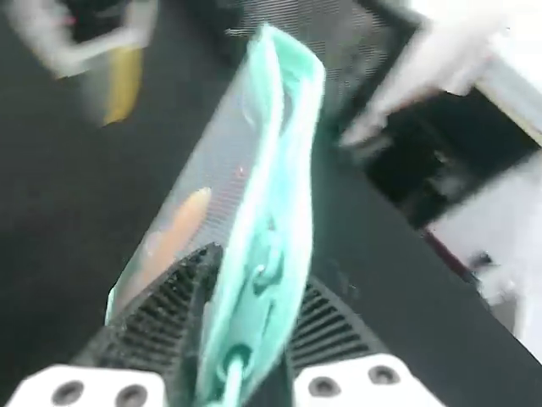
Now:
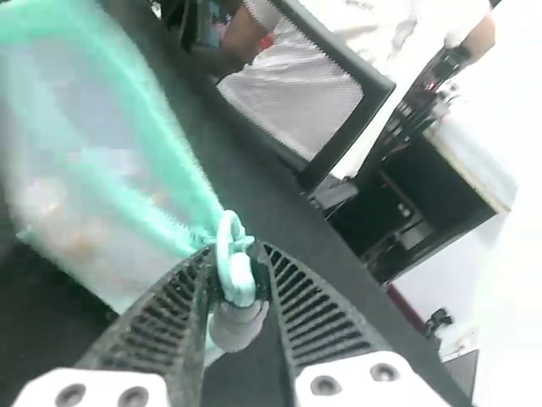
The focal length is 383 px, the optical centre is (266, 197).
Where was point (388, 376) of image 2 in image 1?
on the gripper
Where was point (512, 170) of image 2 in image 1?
out of view
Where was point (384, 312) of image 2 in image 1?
[424, 262]
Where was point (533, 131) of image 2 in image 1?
out of view
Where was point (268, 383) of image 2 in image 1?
hidden
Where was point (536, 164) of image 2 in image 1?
out of view
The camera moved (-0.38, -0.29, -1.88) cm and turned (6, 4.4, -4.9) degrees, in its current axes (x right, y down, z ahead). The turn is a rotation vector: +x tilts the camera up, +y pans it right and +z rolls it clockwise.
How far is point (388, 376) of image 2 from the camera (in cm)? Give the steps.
Match in image 1: it moves with the camera, so can't triangulate
Depth by eye ≈ 7.8 cm
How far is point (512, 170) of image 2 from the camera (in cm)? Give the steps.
Match in image 1: out of view, so can't triangulate
Depth by eye ≈ 158.7 cm
